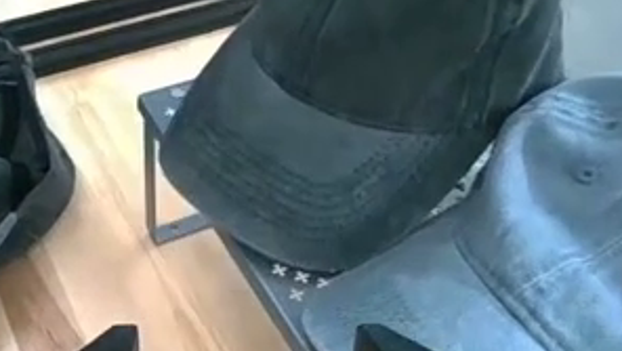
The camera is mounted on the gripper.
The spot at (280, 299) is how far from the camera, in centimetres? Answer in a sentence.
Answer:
The spot at (280, 299) sits 32.6 centimetres from the camera.
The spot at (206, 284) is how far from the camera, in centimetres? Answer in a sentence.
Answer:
The spot at (206, 284) sits 48.9 centimetres from the camera.
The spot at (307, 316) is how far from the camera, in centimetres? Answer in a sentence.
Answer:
The spot at (307, 316) sits 31.0 centimetres from the camera.
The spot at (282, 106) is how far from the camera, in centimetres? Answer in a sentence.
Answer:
The spot at (282, 106) sits 36.5 centimetres from the camera.
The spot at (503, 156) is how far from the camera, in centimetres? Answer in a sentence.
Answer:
The spot at (503, 156) sits 29.9 centimetres from the camera.
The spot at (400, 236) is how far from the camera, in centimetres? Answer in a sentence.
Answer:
The spot at (400, 236) sits 33.7 centimetres from the camera.
